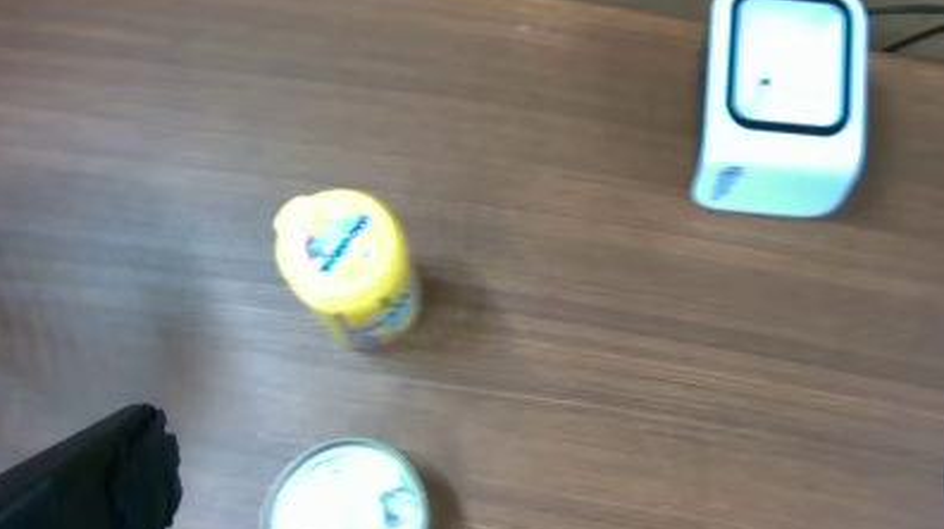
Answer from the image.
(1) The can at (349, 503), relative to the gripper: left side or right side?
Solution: Left.
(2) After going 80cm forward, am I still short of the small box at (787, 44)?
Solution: No.
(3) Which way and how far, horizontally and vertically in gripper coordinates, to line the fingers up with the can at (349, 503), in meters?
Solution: 0.101m to the left; 0.228m down.
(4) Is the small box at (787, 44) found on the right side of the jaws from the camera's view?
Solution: Yes.
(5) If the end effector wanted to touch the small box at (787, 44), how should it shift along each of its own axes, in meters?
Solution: 0.127m to the right; 0.055m down; 0.357m forward.
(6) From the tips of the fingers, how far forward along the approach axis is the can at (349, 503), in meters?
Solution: 0.186m.
